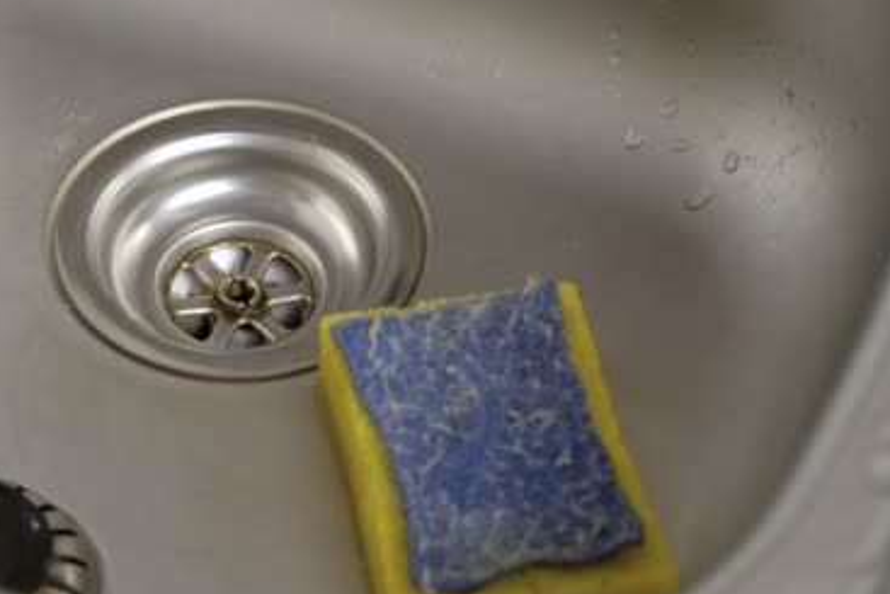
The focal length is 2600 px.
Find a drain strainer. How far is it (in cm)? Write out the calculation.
Location: (236, 236)
Edges: (56, 255), (425, 216)
Span in pixels = sqrt((425 - 56)^2 + (255 - 216)^2) = 371 px
Actual span: about 11.5 cm
Distance = focal length * actual span / span in pixels = 2600 * 11.5 / 371 = 80.6 cm
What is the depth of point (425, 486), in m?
0.686
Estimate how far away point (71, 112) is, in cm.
83.0
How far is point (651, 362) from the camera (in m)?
0.760
